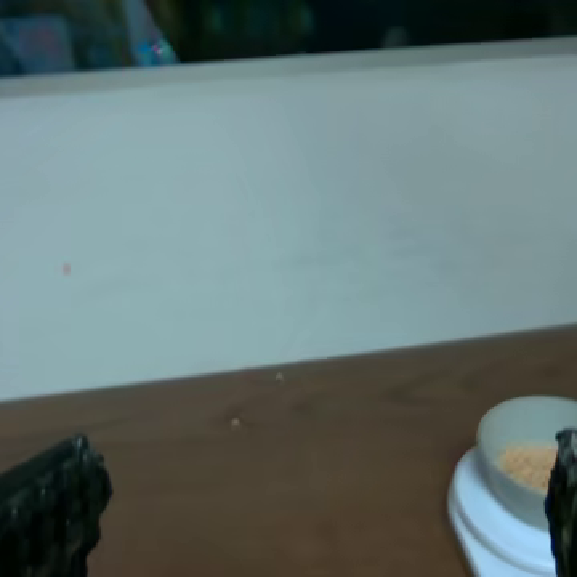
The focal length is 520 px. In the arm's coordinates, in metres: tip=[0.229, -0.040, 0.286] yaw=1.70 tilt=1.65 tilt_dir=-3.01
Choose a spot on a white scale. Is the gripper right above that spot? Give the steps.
White scale: pixel (507, 545)
Where the gripper would land: below the picture
Error right in the picture ≈ 0.111 m
Error up in the picture ≈ 0.203 m
Picture right, in the arm's axes = (cos(yaw), sin(yaw)) = (cos(1.70), sin(1.70)) = (-0.129, 0.992)
Picture up, in the arm's axes = (-sin(yaw), cos(yaw)) = (-0.992, -0.129)
Move = error right × picture right + error up × picture up = 0.111 × (-0.129, 0.992) + 0.203 × (-0.992, -0.129) = (-0.216, 0.084) m
Goal = tip + move = (0.229, -0.040) + (-0.216, 0.084) = (0.013, 0.044) m
Distance to move = √((-0.216)² + 0.084²) = 0.232 m
Lined up (within 0.02 m)? 0.232 ≥ 0.02, so no
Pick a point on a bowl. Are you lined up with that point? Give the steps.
Bowl: pixel (524, 419)
Where the gripper would land: below the picture
Error right in the picture ≈ 0.155 m
Error up in the picture ≈ 0.305 m
Picture right, in the arm's axes = (cos(yaw), sin(yaw)) = (cos(1.70), sin(1.70)) = (-0.129, 0.992)
Picture up, in the arm's axes = (-sin(yaw), cos(yaw)) = (-0.992, -0.129)
Move = error right × picture right + error up × picture up = 0.155 × (-0.129, 0.992) + 0.305 × (-0.992, -0.129) = (-0.323, 0.114) m
Goal = tip + move = (0.229, -0.040) + (-0.323, 0.114) = (-0.094, 0.074) m
Distance to move = √((-0.323)² + 0.114²) = 0.343 m
Lined up (within 0.02 m)? 0.343 ≥ 0.02, so no
